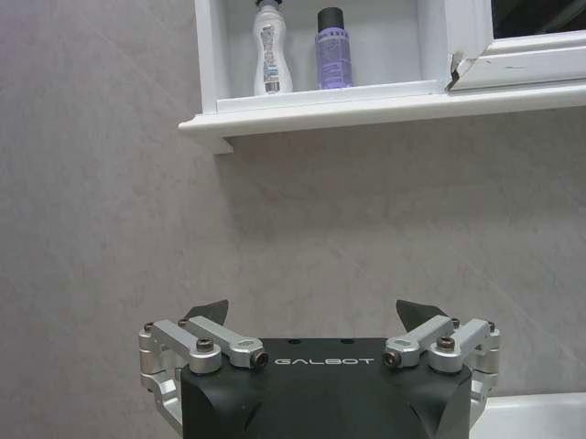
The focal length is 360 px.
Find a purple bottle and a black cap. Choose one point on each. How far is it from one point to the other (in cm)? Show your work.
Purple bottle: at (332, 40), depth ≈ 45.2 cm
Black cap: at (330, 17), depth ≈ 45.5 cm
Gap in the image plane ≈ 3.1 cm
Depth gap = 45.5 - 45.2 = 0.3 cm
Distance = sqrt(gap in the image plane^2 + depth gap^2) = sqrt(3.1^2 + 0.3^2) = 3.1 cm
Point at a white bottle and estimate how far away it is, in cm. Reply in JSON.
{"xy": [273, 75], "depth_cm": 45.0}
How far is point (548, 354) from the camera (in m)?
0.493
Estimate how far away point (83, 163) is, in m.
0.538
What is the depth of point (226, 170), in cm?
52.2
